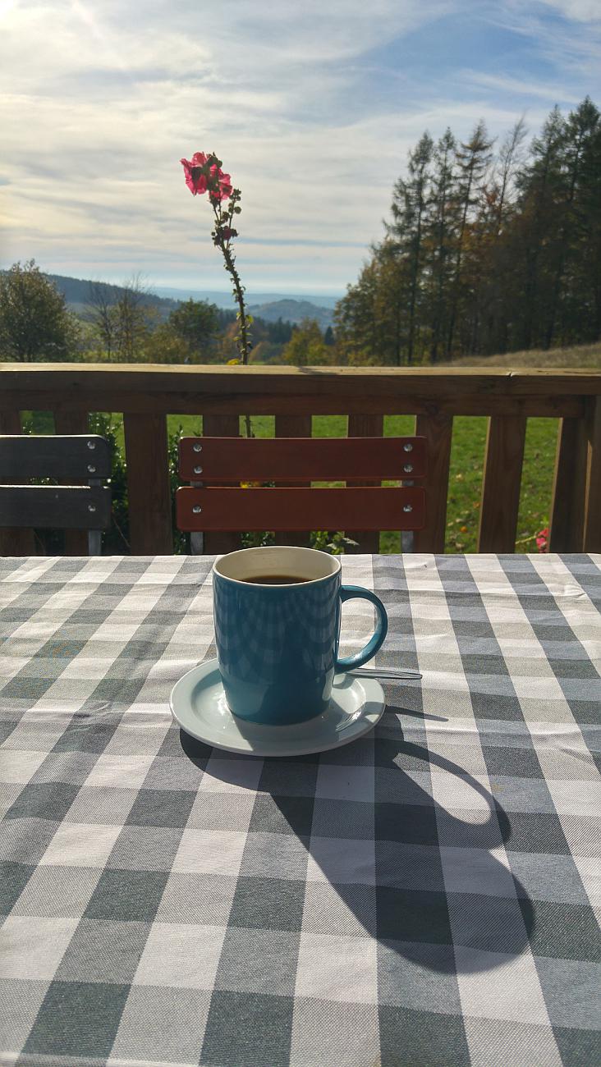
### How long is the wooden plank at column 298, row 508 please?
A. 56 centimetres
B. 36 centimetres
B. 36 centimetres

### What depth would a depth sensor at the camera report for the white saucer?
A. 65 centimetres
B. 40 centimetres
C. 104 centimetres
A. 65 centimetres

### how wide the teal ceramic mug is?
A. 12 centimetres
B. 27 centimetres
A. 12 centimetres

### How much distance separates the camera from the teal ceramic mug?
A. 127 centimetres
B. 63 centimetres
B. 63 centimetres

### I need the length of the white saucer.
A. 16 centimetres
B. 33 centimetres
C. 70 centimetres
A. 16 centimetres

